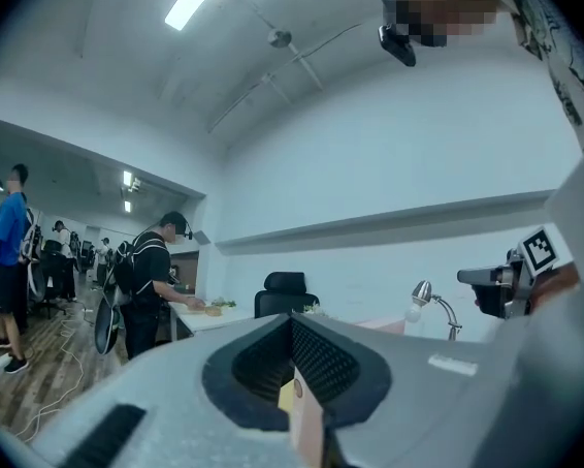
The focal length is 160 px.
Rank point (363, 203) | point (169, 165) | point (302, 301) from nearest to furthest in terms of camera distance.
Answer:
point (363, 203)
point (302, 301)
point (169, 165)

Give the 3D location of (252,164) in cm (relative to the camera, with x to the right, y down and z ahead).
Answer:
(-46.3, -82.2, 173.1)

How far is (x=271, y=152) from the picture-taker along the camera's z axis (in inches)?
61.60

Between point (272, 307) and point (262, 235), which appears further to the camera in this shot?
point (262, 235)

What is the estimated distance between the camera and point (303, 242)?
1262 millimetres

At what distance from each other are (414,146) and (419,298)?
0.929 metres

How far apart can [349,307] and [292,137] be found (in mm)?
1563

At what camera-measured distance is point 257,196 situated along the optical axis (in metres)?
1.517

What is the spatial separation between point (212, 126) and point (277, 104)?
101.2cm

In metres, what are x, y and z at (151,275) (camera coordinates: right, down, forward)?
(-1.023, 0.296, 0.873)

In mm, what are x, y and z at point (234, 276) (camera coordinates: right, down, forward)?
(-657, 487, 1689)

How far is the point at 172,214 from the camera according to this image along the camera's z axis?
1.049 m

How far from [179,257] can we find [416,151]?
4.323m

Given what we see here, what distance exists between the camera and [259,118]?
181.7 cm

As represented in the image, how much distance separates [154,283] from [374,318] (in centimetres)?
152.5

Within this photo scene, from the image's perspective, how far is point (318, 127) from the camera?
1.262m

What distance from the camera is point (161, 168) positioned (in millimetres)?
1449

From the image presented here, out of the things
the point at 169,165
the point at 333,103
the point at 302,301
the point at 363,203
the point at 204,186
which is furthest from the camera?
the point at 204,186

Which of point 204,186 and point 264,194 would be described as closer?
point 264,194

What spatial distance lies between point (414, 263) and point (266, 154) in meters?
1.663

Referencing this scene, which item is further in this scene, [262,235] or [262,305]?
[262,235]

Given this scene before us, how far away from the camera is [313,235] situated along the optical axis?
4.027 ft

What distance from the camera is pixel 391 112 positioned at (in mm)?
885
